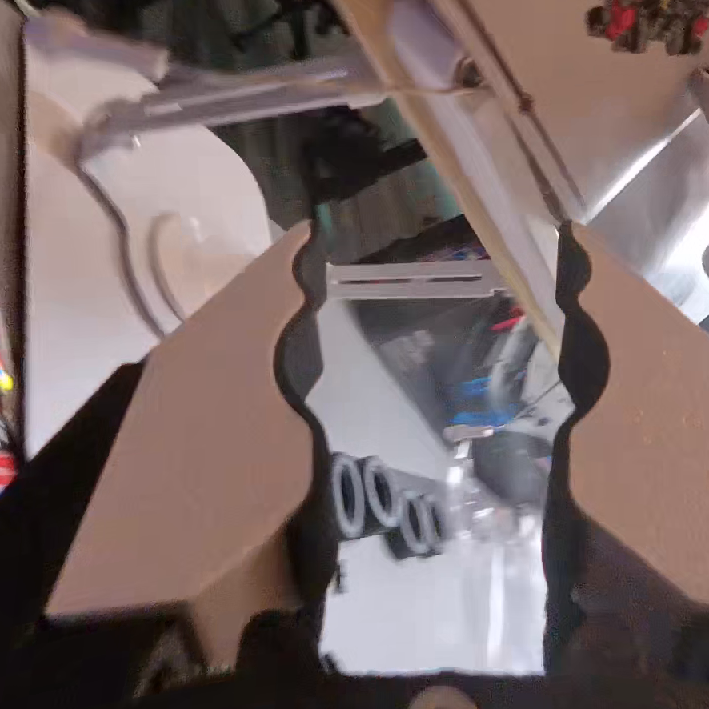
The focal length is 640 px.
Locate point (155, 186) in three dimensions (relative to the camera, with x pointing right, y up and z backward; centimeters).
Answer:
(-8.9, 8.1, -30.7)

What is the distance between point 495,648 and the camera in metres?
0.511

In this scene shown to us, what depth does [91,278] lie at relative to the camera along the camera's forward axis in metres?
0.258

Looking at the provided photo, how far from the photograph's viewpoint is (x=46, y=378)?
8.88 inches

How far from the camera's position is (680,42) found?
173mm

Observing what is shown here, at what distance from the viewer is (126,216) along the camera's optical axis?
0.914 feet

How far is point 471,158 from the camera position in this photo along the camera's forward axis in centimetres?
17.9

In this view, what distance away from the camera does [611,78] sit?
0.562ft

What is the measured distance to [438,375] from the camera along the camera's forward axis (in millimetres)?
531

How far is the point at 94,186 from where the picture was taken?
0.275 meters
